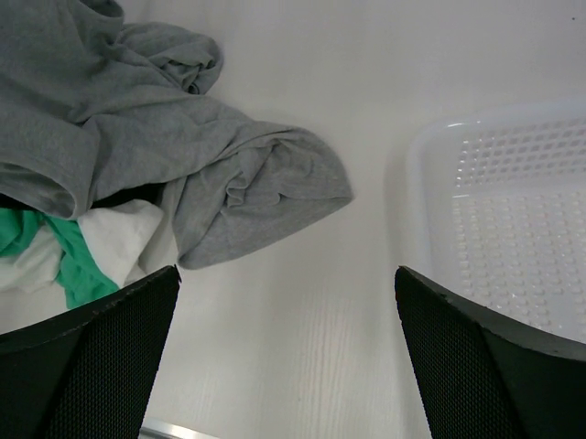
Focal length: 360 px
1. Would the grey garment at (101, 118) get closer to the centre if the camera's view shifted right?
no
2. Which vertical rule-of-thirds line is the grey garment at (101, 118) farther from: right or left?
right
